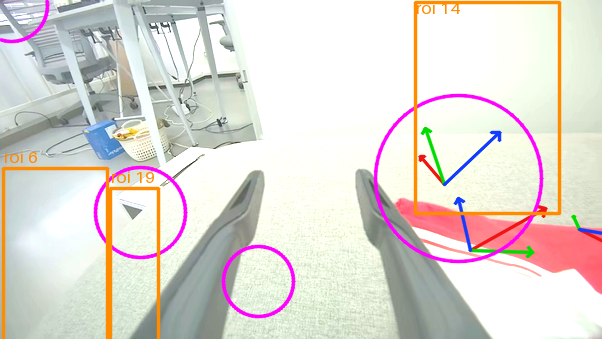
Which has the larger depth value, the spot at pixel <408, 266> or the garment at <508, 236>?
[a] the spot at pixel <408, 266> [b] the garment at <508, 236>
b
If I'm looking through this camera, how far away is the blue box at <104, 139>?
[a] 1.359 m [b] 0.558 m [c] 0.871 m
a
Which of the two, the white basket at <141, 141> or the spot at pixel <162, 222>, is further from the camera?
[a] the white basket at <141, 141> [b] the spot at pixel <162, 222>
a
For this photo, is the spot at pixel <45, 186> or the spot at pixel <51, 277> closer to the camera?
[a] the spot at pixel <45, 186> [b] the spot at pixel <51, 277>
b
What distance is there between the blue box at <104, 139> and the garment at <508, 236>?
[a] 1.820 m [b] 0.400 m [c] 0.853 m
a
